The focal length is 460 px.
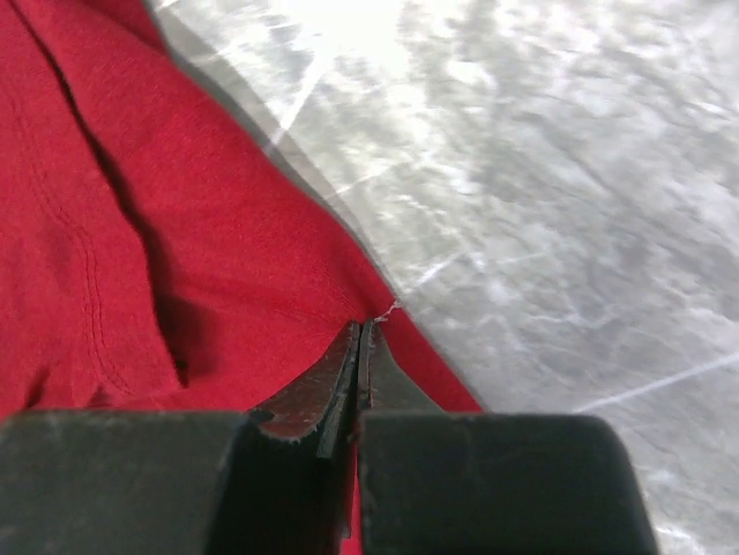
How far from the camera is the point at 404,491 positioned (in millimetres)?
30

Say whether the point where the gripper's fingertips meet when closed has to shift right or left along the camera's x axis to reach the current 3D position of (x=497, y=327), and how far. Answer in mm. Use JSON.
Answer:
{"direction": "right", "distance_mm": 46}

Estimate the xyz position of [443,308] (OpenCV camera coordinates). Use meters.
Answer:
(0.022, 0.011, 0.154)

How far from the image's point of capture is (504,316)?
0.500 feet

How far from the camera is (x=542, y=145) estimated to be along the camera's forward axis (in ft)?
0.425

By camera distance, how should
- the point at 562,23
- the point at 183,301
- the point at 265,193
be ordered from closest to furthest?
1. the point at 562,23
2. the point at 265,193
3. the point at 183,301

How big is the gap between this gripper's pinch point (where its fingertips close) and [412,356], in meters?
0.021

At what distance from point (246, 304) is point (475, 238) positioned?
3.19 inches

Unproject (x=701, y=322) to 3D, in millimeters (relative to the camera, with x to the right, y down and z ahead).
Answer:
(104, 15, 145)

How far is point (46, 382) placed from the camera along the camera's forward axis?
19.3cm

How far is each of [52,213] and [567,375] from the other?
0.614ft

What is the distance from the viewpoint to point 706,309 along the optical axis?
14.3cm

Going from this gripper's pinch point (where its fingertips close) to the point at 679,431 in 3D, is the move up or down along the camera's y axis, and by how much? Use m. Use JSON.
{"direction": "down", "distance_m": 0.038}

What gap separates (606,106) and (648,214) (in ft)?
0.113

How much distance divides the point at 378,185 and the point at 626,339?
9.7 cm

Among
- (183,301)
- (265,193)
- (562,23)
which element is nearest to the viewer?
(562,23)

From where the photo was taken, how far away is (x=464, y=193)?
0.138 m

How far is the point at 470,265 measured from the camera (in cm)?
14.7

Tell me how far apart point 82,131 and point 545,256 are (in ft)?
0.497

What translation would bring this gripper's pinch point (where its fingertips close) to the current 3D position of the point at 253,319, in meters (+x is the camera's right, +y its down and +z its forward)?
(-0.039, -0.003, 0.012)

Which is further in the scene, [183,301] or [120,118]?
[183,301]

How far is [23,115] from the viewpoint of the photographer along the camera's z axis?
0.142 meters

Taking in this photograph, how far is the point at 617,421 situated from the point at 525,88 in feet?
0.396

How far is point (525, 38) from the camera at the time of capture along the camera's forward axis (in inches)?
4.70

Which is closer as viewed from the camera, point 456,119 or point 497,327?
point 456,119

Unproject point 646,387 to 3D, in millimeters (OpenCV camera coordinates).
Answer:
(93, 39, 157)
